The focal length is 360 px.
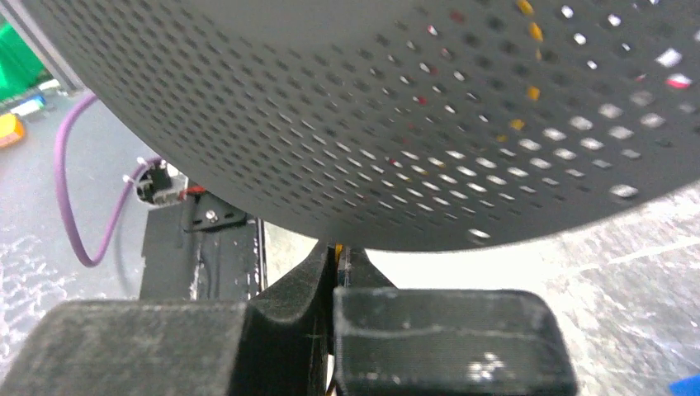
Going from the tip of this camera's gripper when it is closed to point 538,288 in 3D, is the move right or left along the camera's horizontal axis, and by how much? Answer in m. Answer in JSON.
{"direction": "right", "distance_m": 0.176}

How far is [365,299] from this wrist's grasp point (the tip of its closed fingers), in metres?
0.114

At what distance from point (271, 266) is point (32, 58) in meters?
0.602

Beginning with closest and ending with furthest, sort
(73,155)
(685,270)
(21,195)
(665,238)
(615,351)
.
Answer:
(615,351), (685,270), (665,238), (21,195), (73,155)

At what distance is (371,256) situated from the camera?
0.369 metres

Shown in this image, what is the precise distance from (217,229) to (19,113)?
434 mm

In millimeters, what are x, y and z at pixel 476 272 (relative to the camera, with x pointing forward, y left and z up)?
(348, -117, -74)

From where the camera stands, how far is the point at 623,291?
12.84 inches

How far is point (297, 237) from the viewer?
38.9cm

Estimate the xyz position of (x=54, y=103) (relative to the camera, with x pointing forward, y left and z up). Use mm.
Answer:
(580, 496, 152)

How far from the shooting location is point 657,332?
11.93 inches

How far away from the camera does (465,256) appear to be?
1.182 ft

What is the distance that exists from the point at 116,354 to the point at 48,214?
0.531 meters

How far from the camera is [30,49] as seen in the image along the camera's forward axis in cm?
54.3

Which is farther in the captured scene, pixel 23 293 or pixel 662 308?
pixel 23 293

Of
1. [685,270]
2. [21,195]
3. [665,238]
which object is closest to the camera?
[685,270]

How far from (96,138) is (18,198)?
0.393 feet

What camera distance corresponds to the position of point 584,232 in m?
0.367

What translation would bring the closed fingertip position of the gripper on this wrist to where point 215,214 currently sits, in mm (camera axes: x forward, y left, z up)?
(255, 153, -1)

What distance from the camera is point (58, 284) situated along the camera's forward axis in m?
0.366

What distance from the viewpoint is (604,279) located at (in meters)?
0.335

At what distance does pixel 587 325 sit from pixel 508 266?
3.11 inches

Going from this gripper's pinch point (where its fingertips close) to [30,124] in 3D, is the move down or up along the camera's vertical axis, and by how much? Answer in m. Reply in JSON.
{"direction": "up", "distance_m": 0.129}

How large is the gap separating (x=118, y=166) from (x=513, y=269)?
0.498 m

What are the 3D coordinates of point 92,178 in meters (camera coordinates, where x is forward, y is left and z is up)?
(0.461, 0.343, 0.023)

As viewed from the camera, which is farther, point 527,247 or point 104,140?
point 104,140

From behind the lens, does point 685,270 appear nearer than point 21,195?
Yes
